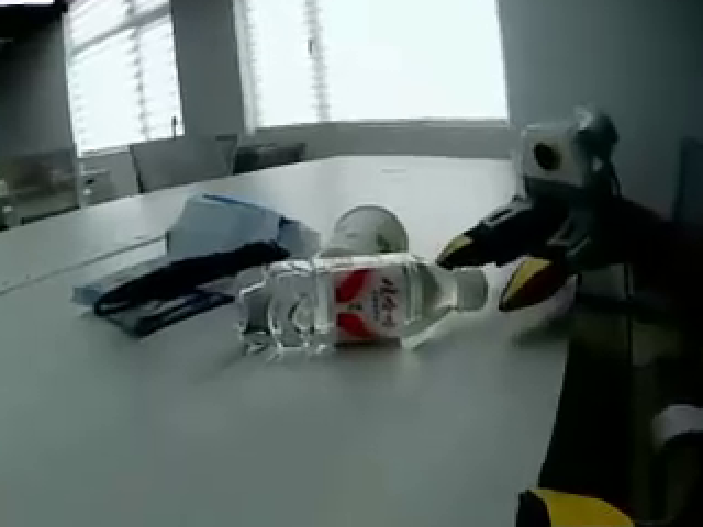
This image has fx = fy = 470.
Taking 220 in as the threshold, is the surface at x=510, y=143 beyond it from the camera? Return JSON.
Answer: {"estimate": false}
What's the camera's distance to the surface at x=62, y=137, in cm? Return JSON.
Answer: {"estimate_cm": 448.8}
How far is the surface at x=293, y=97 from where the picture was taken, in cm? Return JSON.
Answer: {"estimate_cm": 316.1}
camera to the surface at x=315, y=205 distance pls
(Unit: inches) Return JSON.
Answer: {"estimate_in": 32.6}
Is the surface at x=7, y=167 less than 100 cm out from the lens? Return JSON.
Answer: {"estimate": false}
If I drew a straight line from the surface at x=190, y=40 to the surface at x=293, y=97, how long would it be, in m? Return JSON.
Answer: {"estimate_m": 1.195}
